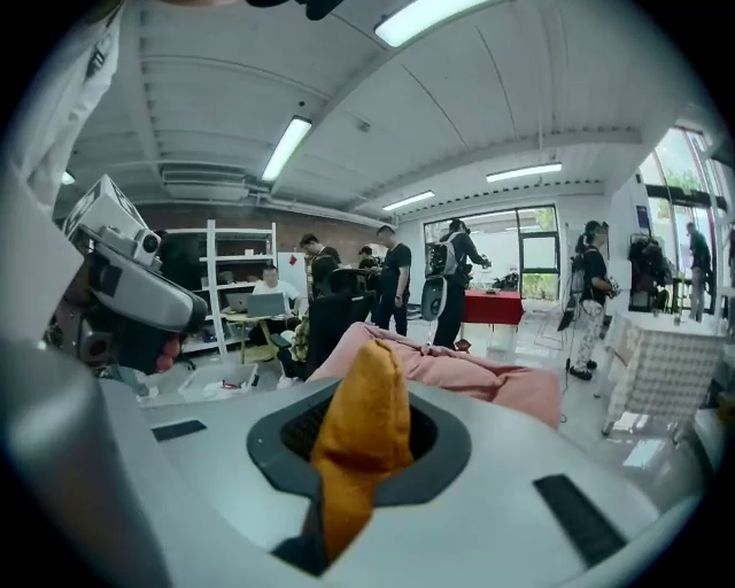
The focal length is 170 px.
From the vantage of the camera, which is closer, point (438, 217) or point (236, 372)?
point (236, 372)

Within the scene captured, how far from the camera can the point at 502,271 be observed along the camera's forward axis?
3.469 meters

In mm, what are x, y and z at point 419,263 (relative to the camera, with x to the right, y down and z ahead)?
(1430, -703, 4714)

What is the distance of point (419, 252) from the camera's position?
4691 millimetres

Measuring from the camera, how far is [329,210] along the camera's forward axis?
139.00 inches

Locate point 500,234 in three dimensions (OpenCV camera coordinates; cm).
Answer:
(311.8, -127.6, 343.1)

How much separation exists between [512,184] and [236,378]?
5.313 metres

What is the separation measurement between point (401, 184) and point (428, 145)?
0.976 meters

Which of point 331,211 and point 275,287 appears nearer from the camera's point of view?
point 275,287

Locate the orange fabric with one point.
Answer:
(365,412)

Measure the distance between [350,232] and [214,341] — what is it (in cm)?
374.5

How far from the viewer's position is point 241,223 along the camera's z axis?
2.687 metres

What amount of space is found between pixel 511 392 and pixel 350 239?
4425 mm

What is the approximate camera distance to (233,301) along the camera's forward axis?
59.73 inches

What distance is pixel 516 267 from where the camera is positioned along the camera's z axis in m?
3.259

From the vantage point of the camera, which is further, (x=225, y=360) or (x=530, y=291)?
(x=530, y=291)

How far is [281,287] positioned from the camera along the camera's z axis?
2076mm

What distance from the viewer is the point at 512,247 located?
10.728ft
